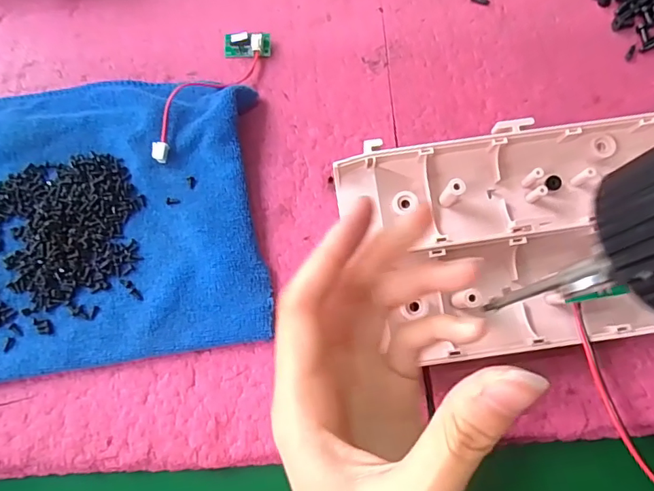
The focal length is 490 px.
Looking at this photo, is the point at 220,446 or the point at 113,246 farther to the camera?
the point at 113,246

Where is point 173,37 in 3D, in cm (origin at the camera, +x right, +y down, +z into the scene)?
(-10.2, -13.8, 32.5)

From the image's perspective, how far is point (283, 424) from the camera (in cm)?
15.7

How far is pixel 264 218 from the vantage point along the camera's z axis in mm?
265

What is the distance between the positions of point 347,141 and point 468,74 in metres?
0.086

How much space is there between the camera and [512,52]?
0.986ft

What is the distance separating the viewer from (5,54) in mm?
326

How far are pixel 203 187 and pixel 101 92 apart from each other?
100 mm

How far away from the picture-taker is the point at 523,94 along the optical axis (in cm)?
28.6

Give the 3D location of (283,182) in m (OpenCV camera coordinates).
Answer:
(-0.024, -0.035, 0.274)

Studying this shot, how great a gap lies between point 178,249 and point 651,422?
0.768 ft

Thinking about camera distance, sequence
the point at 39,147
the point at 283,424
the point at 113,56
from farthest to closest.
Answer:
the point at 113,56 → the point at 39,147 → the point at 283,424

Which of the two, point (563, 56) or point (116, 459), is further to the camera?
point (563, 56)

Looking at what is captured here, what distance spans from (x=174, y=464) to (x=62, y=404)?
0.063m

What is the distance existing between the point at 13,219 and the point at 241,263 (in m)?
0.132

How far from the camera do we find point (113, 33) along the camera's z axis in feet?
1.082

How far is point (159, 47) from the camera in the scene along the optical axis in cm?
32.1

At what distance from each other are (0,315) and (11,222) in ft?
0.175

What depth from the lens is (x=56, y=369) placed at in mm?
237

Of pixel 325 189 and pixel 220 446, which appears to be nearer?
pixel 220 446

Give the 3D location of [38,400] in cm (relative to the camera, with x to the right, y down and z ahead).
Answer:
(-13.8, 7.5, 23.5)

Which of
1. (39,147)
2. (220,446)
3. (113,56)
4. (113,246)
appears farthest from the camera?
(113,56)

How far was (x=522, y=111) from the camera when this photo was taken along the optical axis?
28.2 cm
